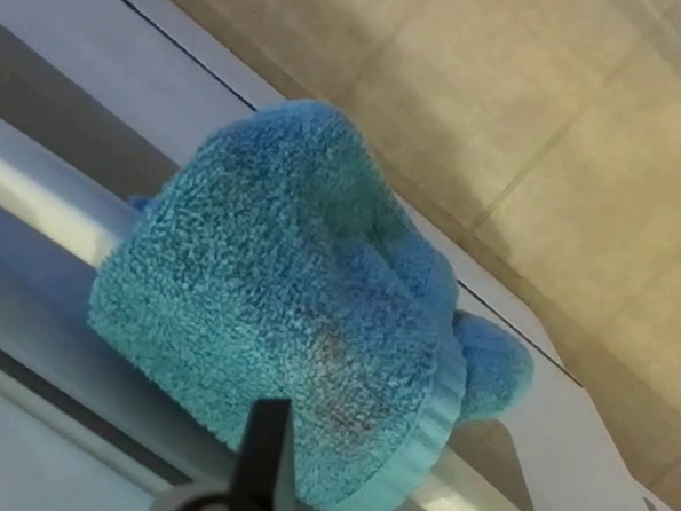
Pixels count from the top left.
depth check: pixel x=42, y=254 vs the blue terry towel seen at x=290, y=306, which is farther Pixel x=42, y=254.
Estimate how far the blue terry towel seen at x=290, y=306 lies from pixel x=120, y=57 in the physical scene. 379 millimetres.
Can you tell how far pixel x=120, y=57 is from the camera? 576 millimetres.
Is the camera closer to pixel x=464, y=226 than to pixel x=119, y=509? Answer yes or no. No.
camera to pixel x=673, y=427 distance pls 1088 millimetres.
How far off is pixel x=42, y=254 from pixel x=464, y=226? 746 millimetres.
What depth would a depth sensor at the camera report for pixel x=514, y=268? 1024 millimetres.
